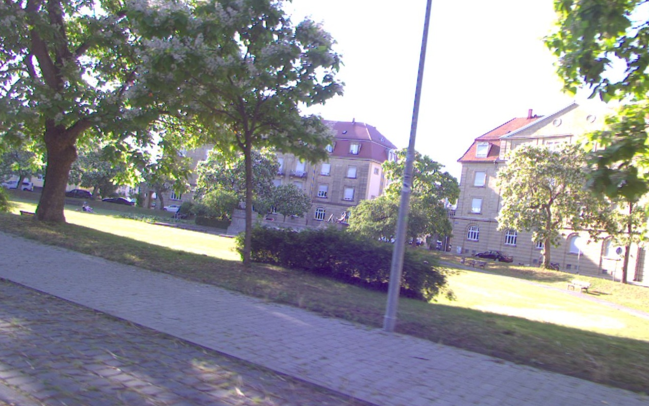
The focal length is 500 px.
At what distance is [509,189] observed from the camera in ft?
150

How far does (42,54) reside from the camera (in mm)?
15755

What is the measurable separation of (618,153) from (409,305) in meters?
4.30

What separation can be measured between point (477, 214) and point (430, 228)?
62.8 feet

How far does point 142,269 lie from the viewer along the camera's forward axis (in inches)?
419

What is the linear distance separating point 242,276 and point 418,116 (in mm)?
4858

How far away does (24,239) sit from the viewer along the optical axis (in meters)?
13.6

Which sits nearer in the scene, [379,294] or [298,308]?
[298,308]

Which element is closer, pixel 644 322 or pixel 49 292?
pixel 49 292

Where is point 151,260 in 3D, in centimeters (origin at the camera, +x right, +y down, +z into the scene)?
(-377, 124, 1146)

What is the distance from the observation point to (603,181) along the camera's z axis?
8.15 metres

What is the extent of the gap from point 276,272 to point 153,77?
14.5 ft

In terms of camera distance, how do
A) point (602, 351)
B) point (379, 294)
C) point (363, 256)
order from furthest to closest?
point (363, 256), point (379, 294), point (602, 351)

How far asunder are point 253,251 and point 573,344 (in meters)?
8.52

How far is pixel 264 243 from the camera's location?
1295 cm

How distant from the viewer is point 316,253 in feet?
38.0

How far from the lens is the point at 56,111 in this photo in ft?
43.8

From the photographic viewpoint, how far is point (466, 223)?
77014 millimetres

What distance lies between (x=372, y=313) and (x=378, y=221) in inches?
1678

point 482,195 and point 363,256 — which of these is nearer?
point 363,256

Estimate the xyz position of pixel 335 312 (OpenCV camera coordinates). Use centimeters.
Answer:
(19, 166, 784)

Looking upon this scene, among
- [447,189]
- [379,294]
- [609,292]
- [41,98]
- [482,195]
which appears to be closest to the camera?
[379,294]

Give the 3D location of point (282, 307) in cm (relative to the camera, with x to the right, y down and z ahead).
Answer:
(-65, 161, 813)
